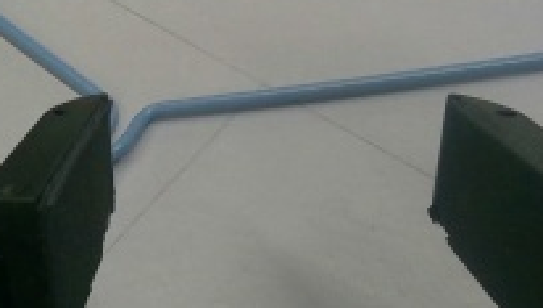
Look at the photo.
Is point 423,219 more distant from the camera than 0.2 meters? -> No.
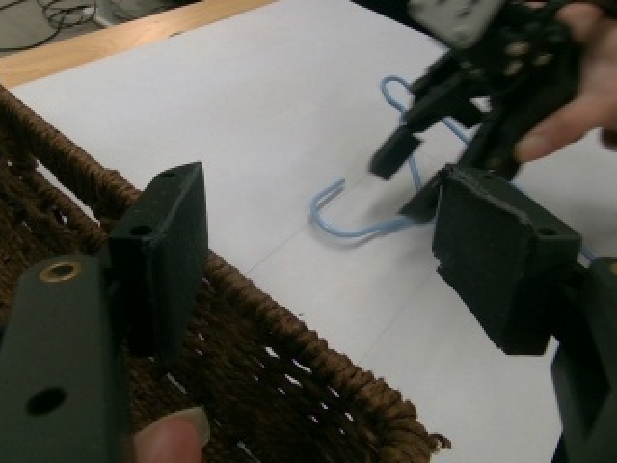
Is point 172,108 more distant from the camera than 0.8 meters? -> No.
